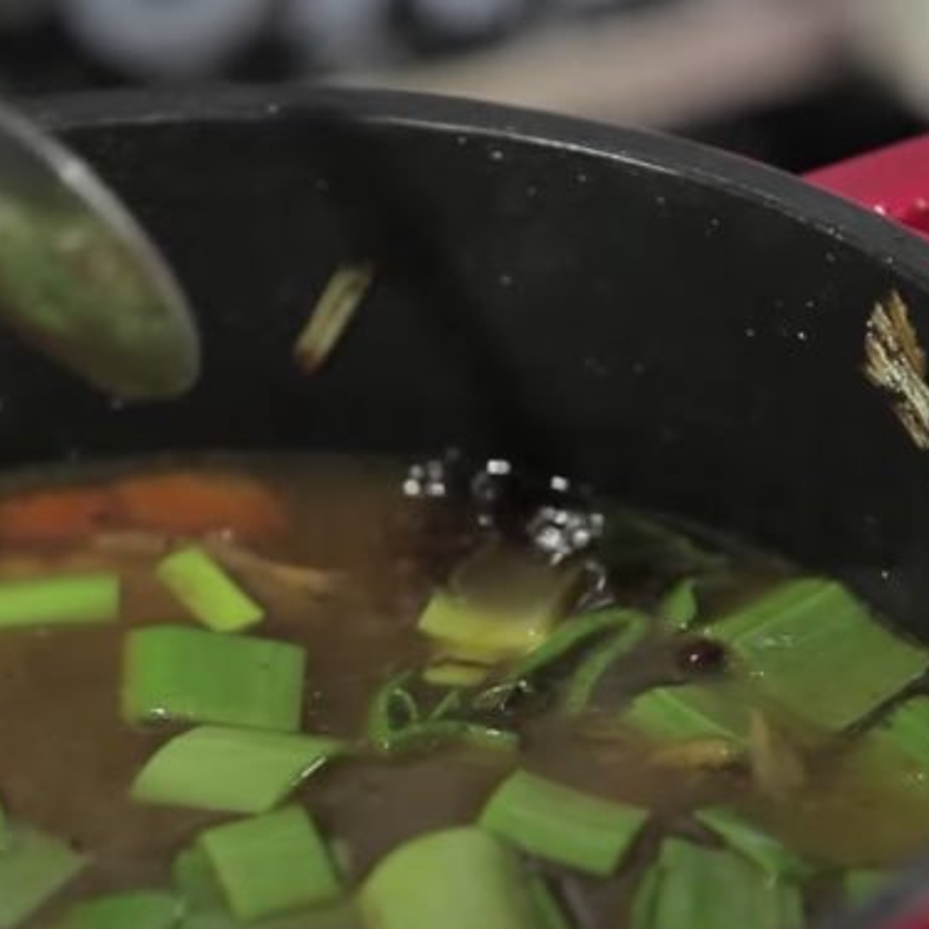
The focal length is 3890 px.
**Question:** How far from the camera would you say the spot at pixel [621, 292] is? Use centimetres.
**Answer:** 61cm

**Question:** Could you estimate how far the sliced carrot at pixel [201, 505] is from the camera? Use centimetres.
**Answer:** 65cm

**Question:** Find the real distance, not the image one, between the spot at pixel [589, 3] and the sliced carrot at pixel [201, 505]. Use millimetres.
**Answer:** 232mm

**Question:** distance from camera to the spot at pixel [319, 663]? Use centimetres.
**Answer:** 60cm

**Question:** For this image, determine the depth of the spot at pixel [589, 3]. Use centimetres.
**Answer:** 84cm

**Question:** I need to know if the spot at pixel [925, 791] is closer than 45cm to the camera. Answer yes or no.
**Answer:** no

